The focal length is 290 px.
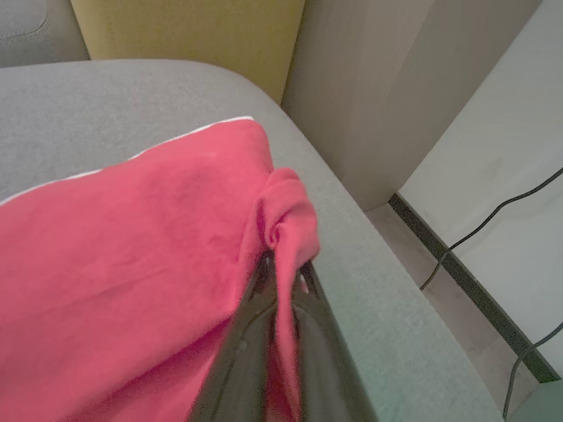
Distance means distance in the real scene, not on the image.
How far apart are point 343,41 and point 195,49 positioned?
21.3 centimetres

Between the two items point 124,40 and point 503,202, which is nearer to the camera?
point 124,40

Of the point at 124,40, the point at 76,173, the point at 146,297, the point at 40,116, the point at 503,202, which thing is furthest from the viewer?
the point at 503,202

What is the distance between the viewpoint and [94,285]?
5.07 inches

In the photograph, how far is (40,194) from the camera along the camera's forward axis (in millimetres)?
156

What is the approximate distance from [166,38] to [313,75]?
24.2 cm

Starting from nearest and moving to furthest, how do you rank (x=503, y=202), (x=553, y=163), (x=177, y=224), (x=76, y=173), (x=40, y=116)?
1. (x=177, y=224)
2. (x=76, y=173)
3. (x=40, y=116)
4. (x=553, y=163)
5. (x=503, y=202)

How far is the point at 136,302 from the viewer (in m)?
0.126

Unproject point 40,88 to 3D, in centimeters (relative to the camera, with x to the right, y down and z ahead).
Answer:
(-20.8, -10.6, 25.0)

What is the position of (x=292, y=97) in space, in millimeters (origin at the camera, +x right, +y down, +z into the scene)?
(22, -218, 575)

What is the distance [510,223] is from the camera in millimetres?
551

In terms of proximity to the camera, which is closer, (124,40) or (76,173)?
(76,173)

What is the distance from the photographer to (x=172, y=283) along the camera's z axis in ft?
0.434

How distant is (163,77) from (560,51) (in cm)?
55.3

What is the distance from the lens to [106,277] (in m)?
0.132

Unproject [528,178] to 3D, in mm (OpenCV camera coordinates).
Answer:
(431, -57, 502)

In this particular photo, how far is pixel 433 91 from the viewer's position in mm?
463

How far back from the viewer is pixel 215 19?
1.270 feet

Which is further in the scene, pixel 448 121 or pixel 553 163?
pixel 448 121

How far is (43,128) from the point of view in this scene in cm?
21.3

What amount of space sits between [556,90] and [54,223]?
64.4cm

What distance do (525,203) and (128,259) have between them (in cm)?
64.6

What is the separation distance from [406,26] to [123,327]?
42.6 centimetres
